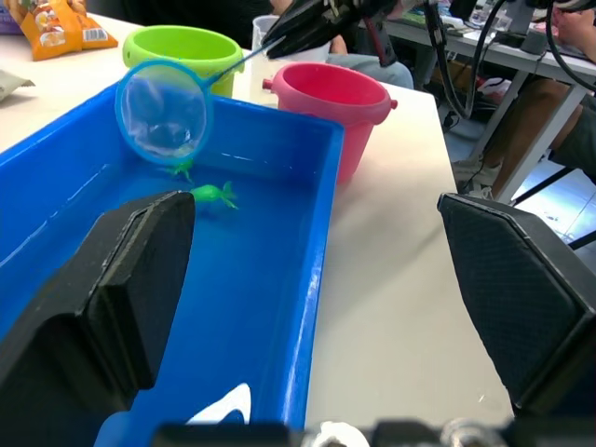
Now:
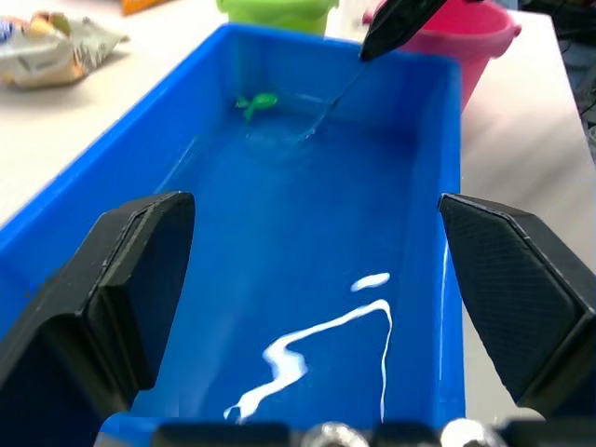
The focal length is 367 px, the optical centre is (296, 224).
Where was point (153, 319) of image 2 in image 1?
on the gripper
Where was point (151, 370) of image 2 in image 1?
on the gripper
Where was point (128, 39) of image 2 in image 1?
[31, 84]
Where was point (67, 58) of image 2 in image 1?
out of view
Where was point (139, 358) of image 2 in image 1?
on the gripper
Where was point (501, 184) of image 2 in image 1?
[386, 235]
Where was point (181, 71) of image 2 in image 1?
[73, 118]
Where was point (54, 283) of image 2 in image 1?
on the gripper
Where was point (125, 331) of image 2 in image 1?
on the gripper
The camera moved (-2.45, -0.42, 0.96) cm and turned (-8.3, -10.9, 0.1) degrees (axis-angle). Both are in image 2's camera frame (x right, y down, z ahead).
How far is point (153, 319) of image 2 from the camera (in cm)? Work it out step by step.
Match in image 1: it moves with the camera, so can't triangulate
Depth ≈ 6.7 cm
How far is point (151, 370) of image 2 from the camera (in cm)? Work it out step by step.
Match in image 1: it moves with the camera, so can't triangulate
Depth ≈ 6.7 cm
